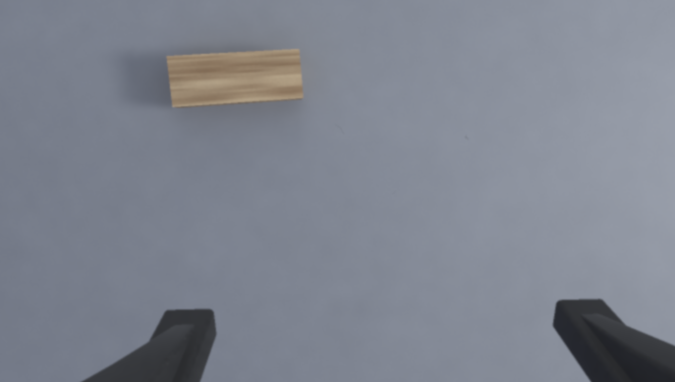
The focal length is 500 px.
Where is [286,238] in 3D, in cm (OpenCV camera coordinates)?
(-2.1, 1.9, 20.6)

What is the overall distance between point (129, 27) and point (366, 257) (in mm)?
130

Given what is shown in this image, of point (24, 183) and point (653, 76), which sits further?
point (653, 76)

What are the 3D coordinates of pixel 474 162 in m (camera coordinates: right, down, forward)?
(0.059, -0.012, 0.213)

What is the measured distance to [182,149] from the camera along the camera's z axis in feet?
0.64

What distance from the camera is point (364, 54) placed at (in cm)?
20.1

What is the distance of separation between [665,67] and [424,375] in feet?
0.57

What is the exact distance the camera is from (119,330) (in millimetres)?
201

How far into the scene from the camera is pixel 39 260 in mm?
194

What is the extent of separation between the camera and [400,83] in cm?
20.5

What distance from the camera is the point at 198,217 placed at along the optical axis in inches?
7.88

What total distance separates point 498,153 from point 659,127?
0.256ft

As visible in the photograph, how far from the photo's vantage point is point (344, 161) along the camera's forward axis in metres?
0.20

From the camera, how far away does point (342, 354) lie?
21.5cm

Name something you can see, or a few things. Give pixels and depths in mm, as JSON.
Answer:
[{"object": "block", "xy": [235, 78], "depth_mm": 184}]

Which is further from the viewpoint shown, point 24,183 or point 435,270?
point 435,270

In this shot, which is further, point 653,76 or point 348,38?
point 653,76

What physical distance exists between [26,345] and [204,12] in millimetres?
147
